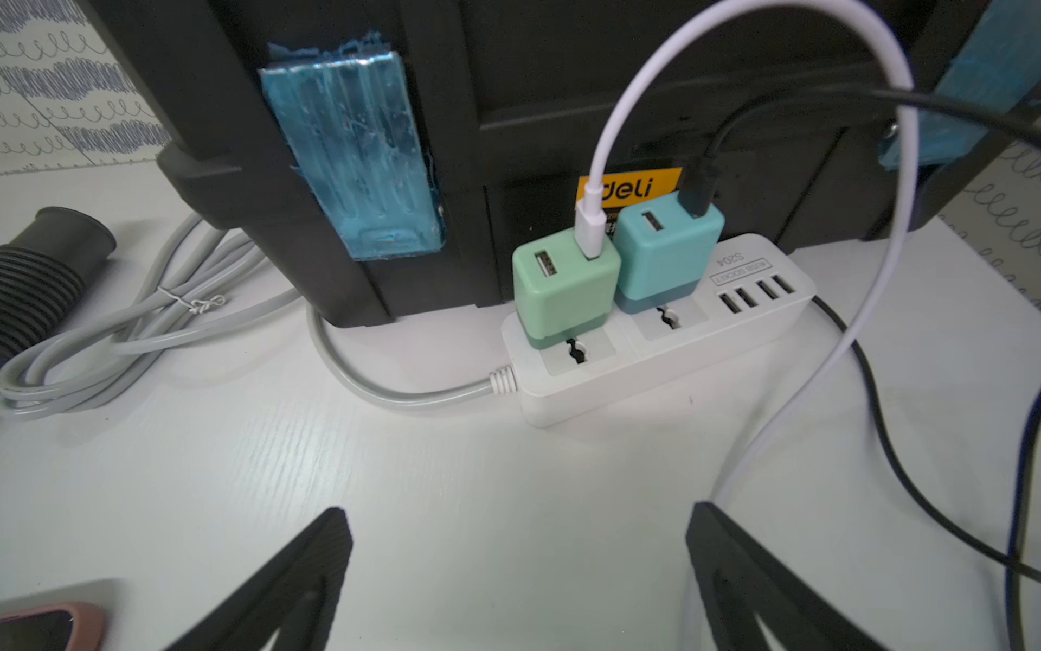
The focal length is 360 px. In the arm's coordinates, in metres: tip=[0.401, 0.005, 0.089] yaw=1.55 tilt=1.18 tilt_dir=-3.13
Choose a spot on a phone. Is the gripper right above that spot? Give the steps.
Phone: pixel (81, 620)
Where the gripper would land: (530, 575)
Error right in the picture ~ -0.180 m
Error up in the picture ~ -0.015 m
Picture right, in the arm's axes = (cos(yaw), sin(yaw)) = (cos(1.55), sin(1.55)) = (0.021, 1.000)
Picture up, in the arm's axes = (-sin(yaw), cos(yaw)) = (-1.000, 0.021)
Move = error right * picture right + error up * picture up = -0.180 * (0.021, 1.000) + (-0.015) * (-1.000, 0.021) = (0.011, -0.180) m
New position = tip + move = (0.401, 0.005) + (0.011, -0.180) = (0.412, -0.175) m
Length of the move = sqrt(0.011**2 + (-0.180)**2) = 0.180 m
Lined up (within 0.02 m)? 0.180 >= 0.02, so no
